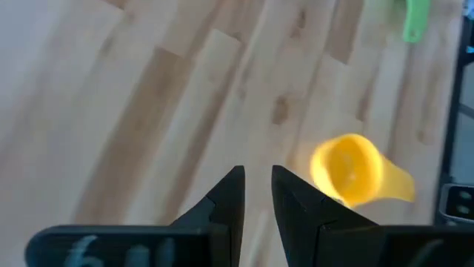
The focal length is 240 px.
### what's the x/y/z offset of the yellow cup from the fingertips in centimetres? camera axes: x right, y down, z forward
(12.6, 2.9, 16.3)

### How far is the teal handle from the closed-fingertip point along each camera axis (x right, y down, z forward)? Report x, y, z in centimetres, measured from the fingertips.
(24.6, -18.4, 22.5)

